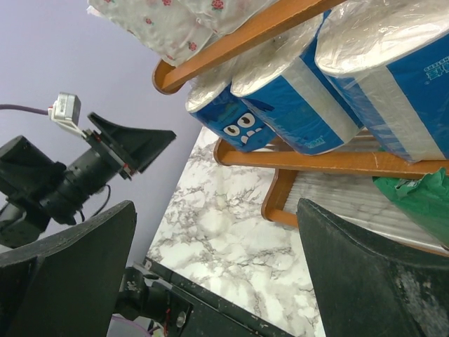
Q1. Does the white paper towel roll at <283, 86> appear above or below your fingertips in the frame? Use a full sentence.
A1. In the frame, the white paper towel roll at <283, 86> is above the fingertips.

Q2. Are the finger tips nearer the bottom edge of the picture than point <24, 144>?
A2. Yes.

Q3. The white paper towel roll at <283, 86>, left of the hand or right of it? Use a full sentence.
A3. To center on the white paper towel roll at <283, 86>, the arm must translate right.

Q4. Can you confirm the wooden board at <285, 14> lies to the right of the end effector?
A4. yes

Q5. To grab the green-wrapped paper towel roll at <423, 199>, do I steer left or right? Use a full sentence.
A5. The side of the gripper that the green-wrapped paper towel roll at <423, 199> is on is the right.

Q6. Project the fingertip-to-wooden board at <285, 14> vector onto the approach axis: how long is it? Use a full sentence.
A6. Only counting the approach direction, the wooden board at <285, 14> is forward of the fingertip plane by 10.8 cm.

